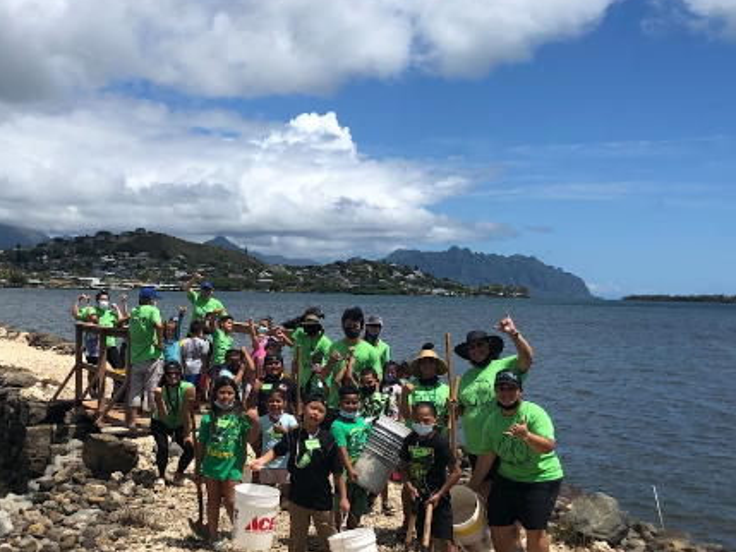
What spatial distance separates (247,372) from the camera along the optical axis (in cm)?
1194

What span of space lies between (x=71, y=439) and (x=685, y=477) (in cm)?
1288

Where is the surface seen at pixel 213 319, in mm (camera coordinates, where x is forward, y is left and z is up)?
(12678, 2463, -706)

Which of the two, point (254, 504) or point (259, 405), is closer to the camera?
point (254, 504)

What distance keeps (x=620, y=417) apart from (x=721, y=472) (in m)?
7.11

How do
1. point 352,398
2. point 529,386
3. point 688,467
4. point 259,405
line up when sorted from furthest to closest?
point 529,386
point 688,467
point 259,405
point 352,398

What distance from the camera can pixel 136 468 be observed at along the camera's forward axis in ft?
38.7

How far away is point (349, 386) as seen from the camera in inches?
365

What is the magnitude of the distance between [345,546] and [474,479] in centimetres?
151

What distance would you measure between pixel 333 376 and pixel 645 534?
175 inches

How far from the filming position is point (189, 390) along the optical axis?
10178 millimetres

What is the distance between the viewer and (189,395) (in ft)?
33.0

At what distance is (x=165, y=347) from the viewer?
42.4ft

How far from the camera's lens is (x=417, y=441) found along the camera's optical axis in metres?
7.92

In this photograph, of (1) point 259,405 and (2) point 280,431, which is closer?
(2) point 280,431

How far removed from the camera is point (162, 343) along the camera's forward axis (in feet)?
41.7

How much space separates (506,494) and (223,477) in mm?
2956

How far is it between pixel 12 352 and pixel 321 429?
22974 millimetres

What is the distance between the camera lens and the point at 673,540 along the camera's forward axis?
418 inches

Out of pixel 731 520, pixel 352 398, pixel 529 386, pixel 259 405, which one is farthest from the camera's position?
pixel 529 386

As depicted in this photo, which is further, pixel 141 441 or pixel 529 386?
pixel 529 386

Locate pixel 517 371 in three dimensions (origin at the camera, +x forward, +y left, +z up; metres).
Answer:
(8.19, -1.42, -0.93)

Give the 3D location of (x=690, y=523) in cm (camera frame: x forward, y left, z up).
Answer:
(1499, -551, -431)
